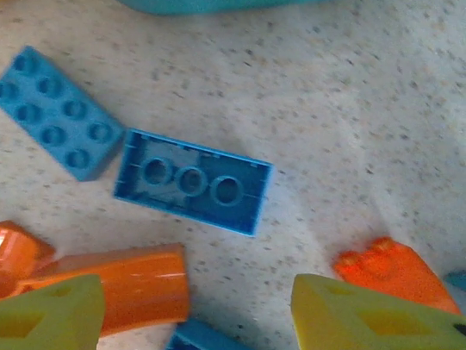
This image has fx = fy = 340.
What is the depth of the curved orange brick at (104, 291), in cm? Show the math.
Real size ~ 3.6 cm
Edges: (100, 254), (109, 333)
Size in pixels = sqrt((109 - 100)**2 + (333 - 254)**2) = 80 px
Distance = focal length * real size / size in pixels = 340 * 3.6 / 80 = 15.3 cm
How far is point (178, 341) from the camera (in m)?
0.148
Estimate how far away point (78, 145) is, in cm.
15.4
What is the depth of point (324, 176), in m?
0.160
